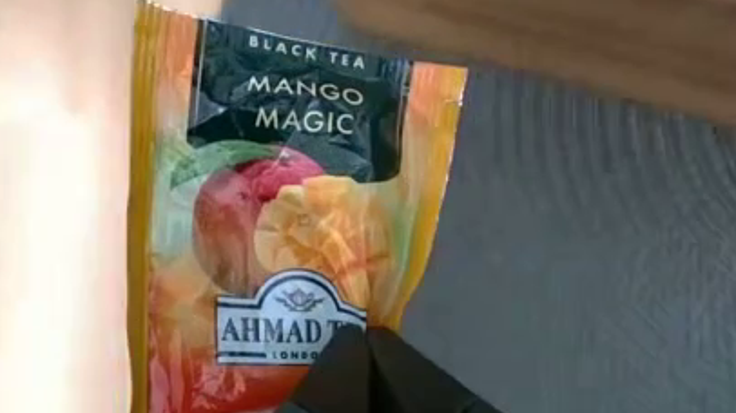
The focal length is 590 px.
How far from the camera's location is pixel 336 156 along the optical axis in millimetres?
112

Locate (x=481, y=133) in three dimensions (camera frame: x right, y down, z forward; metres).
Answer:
(0.030, -0.019, 0.163)

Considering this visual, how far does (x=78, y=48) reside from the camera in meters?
0.20

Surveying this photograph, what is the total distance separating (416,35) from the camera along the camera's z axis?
16.4 centimetres

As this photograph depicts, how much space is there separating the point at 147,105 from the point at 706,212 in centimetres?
13.0

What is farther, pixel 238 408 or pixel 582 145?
pixel 582 145

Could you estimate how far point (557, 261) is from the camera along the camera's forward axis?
151 millimetres

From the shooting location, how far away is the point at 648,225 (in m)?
0.15

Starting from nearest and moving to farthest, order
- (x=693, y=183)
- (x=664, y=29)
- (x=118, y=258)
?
1. (x=664, y=29)
2. (x=693, y=183)
3. (x=118, y=258)

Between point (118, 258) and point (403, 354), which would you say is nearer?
point (403, 354)

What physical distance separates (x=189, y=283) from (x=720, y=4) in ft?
0.35

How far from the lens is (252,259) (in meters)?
0.10

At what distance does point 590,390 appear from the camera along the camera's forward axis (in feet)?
0.47

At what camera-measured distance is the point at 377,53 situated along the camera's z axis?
0.17 meters

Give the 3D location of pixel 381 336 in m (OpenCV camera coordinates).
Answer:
(0.002, 0.022, 0.099)

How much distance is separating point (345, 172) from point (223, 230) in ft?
0.08

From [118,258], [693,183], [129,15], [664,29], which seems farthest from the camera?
[129,15]

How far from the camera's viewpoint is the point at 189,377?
0.323 feet

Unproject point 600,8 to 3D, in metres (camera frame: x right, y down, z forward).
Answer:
(0.047, -0.040, 0.127)

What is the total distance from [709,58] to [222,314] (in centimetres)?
11.1

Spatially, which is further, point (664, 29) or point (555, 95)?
point (555, 95)

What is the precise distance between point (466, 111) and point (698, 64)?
54 millimetres

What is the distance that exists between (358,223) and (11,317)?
13.4cm
